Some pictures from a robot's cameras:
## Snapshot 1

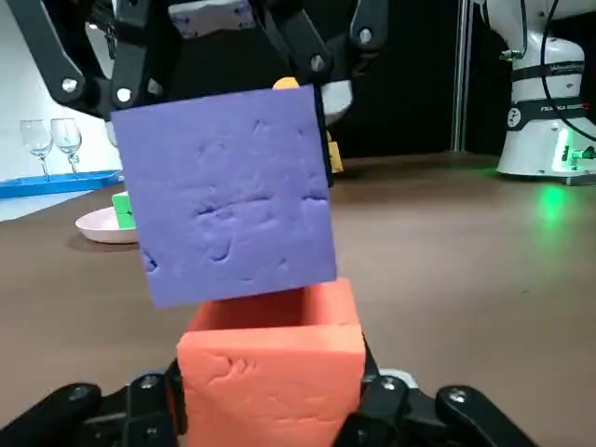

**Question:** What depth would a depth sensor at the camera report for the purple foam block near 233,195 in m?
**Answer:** ~0.087 metres

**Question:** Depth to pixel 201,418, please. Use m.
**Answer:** ~0.108 metres

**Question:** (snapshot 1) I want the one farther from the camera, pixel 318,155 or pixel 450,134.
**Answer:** Pixel 450,134

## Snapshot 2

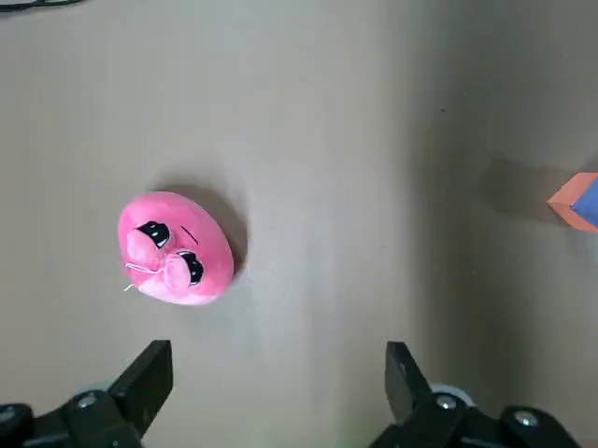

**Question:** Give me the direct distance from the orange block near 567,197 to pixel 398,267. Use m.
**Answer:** ~0.263 metres

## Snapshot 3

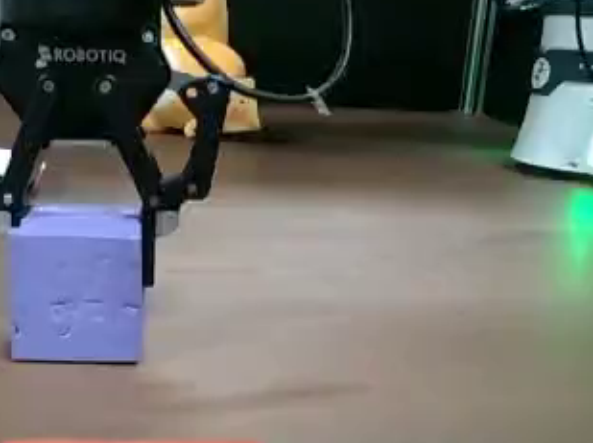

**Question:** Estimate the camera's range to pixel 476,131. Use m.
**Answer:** ~1.312 metres

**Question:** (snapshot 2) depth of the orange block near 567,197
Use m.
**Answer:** ~0.521 metres

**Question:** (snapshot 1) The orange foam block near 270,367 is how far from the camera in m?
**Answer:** ~0.102 metres

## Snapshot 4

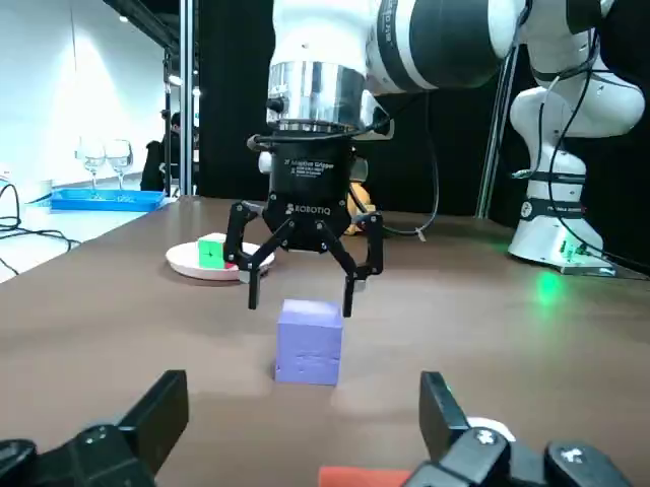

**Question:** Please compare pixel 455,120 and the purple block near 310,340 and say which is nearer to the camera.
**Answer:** The purple block near 310,340

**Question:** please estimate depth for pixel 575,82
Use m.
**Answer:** ~0.794 metres

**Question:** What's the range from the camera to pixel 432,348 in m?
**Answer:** ~0.460 metres

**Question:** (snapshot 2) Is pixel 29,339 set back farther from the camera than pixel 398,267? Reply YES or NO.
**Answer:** YES

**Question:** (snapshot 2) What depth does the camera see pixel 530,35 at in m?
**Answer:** ~0.527 metres

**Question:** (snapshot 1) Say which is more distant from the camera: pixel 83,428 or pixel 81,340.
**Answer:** Pixel 81,340

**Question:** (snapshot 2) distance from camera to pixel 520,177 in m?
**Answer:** ~0.559 metres

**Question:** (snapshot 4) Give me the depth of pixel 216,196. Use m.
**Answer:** ~1.471 metres

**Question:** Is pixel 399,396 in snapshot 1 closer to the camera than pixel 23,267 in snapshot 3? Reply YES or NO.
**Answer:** YES

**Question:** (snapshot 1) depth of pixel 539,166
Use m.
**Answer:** ~0.671 metres

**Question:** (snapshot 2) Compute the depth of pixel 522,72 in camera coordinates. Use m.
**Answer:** ~0.535 metres

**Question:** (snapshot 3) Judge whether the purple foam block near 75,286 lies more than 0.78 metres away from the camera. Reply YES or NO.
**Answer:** NO

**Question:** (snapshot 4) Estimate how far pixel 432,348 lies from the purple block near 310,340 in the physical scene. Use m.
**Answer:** ~0.176 metres

